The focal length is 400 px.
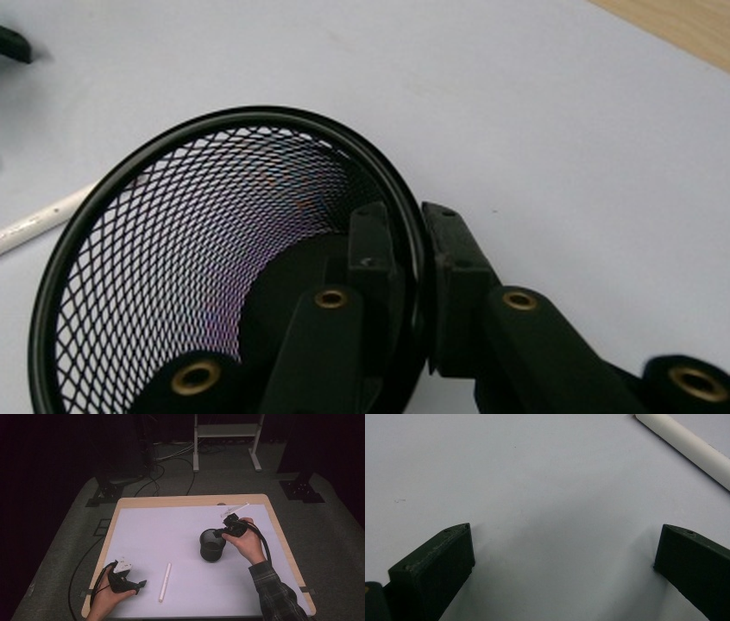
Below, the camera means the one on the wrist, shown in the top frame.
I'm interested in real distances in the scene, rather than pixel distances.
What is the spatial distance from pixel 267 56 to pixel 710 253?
296mm

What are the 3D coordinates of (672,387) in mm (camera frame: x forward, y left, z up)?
(53, -41, -24)

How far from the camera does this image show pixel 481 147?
24.3 cm

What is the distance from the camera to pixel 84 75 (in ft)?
0.97

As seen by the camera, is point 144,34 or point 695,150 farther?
point 144,34

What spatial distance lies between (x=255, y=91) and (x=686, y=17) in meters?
0.32

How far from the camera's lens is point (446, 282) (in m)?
0.08

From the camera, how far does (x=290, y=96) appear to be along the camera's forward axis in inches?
10.69

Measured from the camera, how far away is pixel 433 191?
23.3 centimetres

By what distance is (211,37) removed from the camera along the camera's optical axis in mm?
302

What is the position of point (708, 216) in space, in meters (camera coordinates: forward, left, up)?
(0.214, -0.185, -0.005)

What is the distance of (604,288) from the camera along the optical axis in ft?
0.67

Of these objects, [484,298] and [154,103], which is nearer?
[484,298]

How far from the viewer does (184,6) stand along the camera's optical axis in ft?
1.05

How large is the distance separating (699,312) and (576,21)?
0.20 metres

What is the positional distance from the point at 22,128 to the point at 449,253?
1.100ft

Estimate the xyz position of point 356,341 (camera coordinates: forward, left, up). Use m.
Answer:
(0.059, 0.001, -0.020)

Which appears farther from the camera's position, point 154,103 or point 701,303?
point 154,103

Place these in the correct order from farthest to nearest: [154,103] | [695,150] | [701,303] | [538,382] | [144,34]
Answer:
1. [144,34]
2. [154,103]
3. [695,150]
4. [701,303]
5. [538,382]

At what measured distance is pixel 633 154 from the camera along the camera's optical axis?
0.763 feet

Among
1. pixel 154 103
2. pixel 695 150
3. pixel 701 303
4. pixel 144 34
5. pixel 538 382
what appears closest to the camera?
pixel 538 382

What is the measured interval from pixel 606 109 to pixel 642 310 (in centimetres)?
12.4

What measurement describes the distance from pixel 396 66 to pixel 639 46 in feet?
0.53
